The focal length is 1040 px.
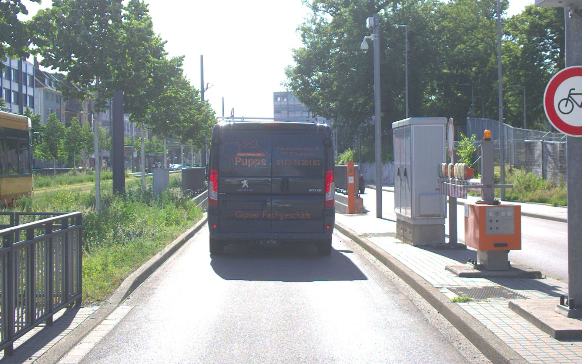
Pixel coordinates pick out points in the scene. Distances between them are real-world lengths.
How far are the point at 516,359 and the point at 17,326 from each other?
12.8 ft

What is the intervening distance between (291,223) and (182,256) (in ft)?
5.86

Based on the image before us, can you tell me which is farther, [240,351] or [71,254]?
[71,254]

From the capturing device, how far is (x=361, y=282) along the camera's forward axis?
1295cm

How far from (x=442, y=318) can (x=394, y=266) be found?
485 centimetres

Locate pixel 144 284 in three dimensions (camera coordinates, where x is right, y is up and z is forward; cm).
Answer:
(-171, -125, 1230)

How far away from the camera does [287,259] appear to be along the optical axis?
15.9 m

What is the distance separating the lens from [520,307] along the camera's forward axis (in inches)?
378

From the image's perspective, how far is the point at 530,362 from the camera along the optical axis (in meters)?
7.30

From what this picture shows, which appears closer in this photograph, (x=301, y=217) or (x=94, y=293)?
(x=94, y=293)

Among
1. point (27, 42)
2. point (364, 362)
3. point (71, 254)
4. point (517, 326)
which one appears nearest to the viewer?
point (364, 362)

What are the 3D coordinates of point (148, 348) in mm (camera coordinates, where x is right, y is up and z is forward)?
(-1111, -1344, 8238)

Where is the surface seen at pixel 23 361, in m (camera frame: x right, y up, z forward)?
(-1.95, -1.34, 7.63)

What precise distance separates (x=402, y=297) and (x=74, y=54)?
14.1m

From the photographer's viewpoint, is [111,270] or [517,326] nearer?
[517,326]

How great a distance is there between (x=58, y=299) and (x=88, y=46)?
14.5 metres

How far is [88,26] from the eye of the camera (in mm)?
22958

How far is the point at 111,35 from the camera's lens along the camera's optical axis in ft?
77.8

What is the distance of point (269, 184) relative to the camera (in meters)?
15.9

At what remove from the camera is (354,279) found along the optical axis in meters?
13.1

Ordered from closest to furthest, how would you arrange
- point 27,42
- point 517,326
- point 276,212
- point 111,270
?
point 517,326
point 111,270
point 27,42
point 276,212

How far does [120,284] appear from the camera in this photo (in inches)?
466

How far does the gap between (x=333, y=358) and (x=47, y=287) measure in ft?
8.73
